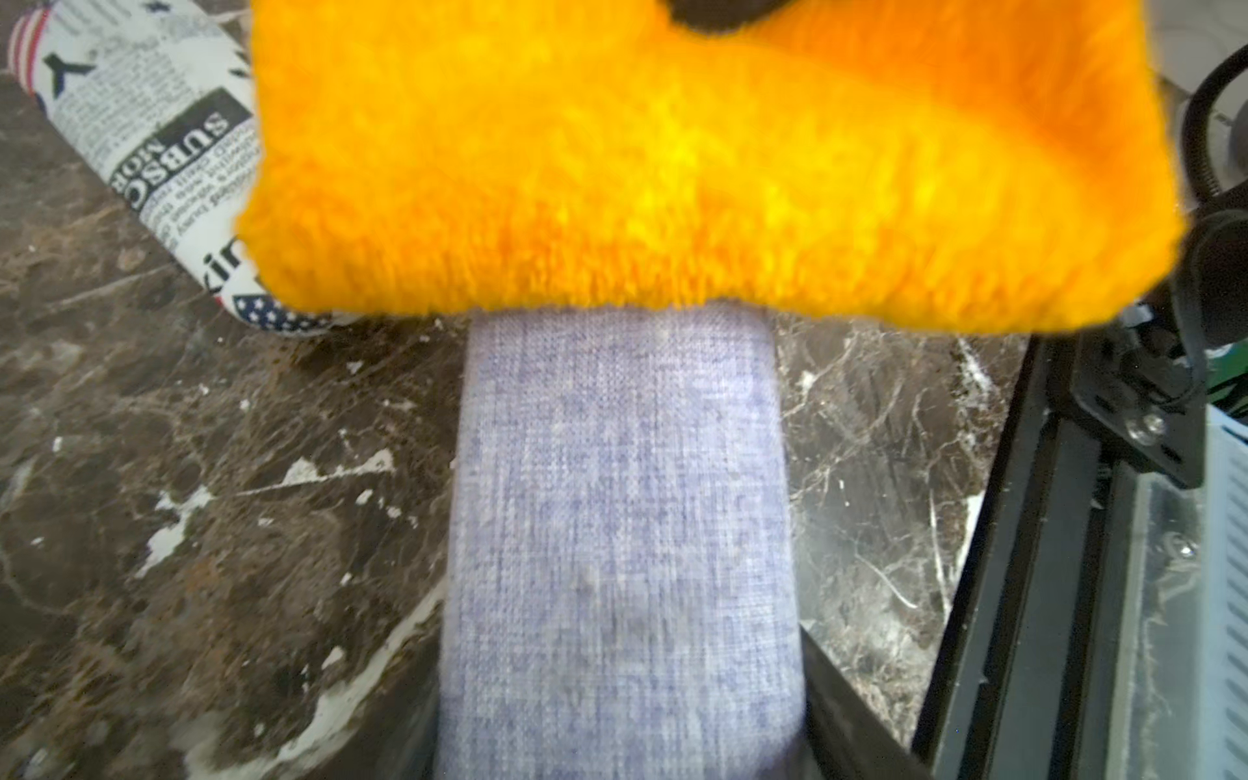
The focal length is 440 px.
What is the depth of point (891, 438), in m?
0.188
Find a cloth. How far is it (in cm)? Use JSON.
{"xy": [621, 651], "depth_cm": 6.5}
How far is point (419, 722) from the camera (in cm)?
6.7
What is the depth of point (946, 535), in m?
0.176
